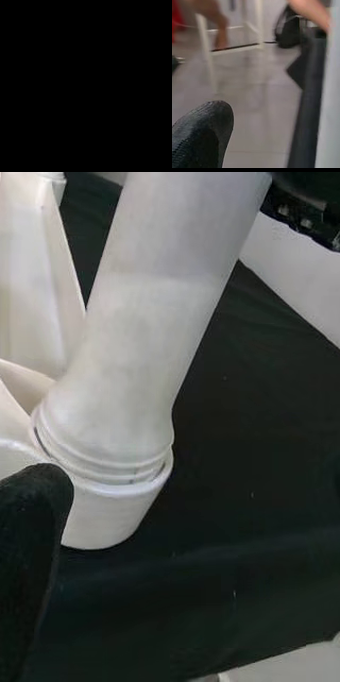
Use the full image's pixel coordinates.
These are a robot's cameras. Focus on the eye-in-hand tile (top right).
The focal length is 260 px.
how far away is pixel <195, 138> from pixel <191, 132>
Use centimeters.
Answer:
0.2cm
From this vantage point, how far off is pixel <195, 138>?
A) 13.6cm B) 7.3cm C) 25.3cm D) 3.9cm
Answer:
B) 7.3cm
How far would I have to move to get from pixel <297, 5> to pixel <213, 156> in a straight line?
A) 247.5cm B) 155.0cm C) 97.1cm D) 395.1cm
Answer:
C) 97.1cm
